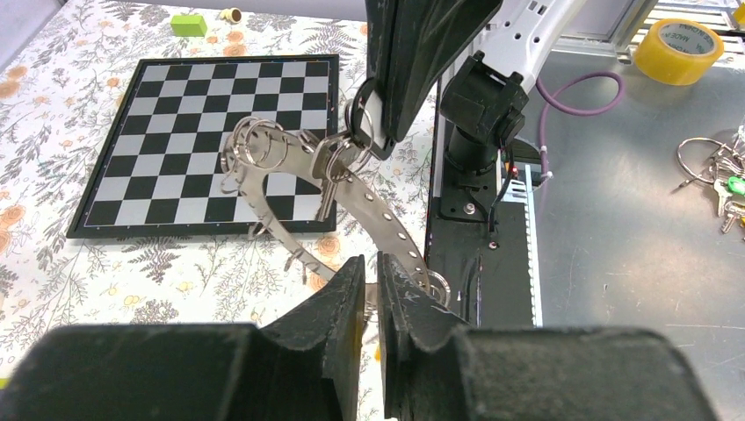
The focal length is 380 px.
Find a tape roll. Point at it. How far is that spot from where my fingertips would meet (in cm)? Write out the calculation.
Where the fingertips would meet: pixel (368, 262), depth ≈ 14.9 cm
Tape roll: pixel (681, 47), depth ≈ 60.3 cm
Forward = object depth − fingertip depth = 60.3 − 14.9 = 45.4 cm
Right of the fingertips ≈ 49.7 cm
Down from the fingertips ≈ -28.8 cm
Total distance = √(forward² + right² + down²) = √(45.4² + 49.7² + (-28.8)²) = 73.2 cm
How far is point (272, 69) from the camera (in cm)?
58.4
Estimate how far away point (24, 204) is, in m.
0.484
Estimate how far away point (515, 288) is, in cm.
42.8
